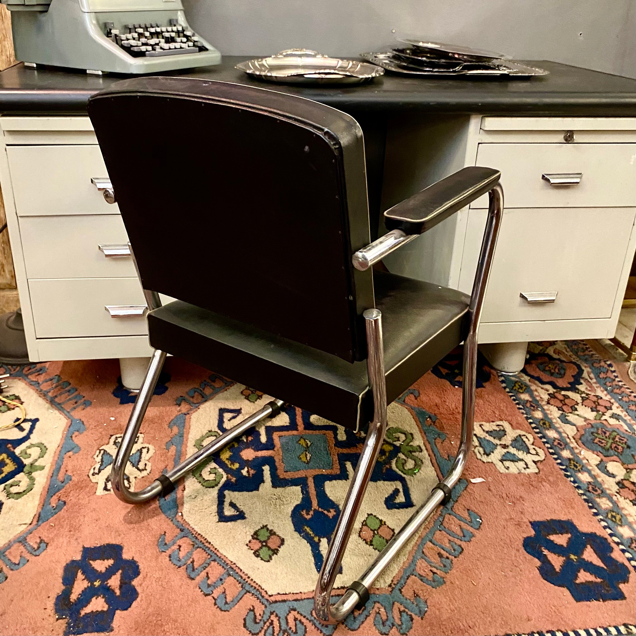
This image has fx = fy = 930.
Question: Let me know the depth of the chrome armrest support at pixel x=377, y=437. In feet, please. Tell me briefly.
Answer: Somewhere near 5.0 feet.

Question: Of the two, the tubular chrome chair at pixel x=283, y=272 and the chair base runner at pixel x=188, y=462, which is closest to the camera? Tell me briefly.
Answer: I'd say the tubular chrome chair.

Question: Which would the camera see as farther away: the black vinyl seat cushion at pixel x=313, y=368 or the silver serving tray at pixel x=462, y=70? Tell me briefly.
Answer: I'd go with the silver serving tray.

